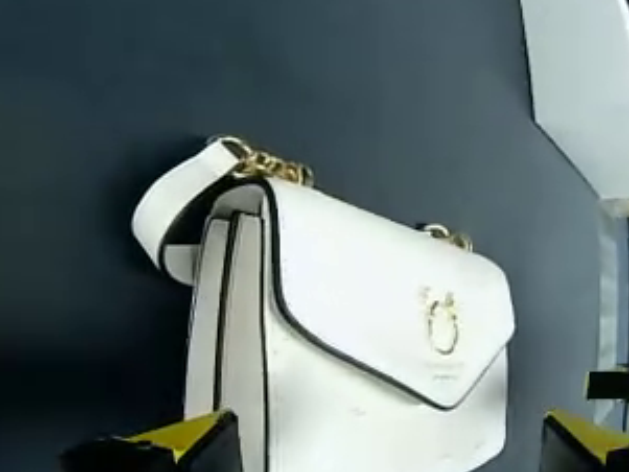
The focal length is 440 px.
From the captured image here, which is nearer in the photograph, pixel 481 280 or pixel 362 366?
pixel 362 366

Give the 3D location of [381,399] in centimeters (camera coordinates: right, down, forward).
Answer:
(2.7, 7.0, 17.9)

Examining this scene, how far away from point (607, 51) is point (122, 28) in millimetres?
530

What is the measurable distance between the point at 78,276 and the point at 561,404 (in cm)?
57.5

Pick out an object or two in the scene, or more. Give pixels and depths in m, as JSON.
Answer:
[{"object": "bag", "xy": [350, 345], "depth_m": 0.166}]

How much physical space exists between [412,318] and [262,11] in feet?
0.616

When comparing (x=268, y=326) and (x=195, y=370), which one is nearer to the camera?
(x=268, y=326)

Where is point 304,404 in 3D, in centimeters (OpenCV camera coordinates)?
(-0.5, 5.9, 14.9)

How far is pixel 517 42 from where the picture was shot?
0.501 metres

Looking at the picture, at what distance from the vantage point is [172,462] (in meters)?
0.081

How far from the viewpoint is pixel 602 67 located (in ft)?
1.413

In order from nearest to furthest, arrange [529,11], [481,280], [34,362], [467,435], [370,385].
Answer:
1. [34,362]
2. [370,385]
3. [467,435]
4. [481,280]
5. [529,11]

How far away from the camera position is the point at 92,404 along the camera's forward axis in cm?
15.4

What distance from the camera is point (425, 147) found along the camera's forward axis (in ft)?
1.064

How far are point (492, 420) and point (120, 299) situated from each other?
0.227 meters

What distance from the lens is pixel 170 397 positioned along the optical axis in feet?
0.582

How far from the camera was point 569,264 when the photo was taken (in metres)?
0.547

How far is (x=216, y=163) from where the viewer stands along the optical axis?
17.7 cm
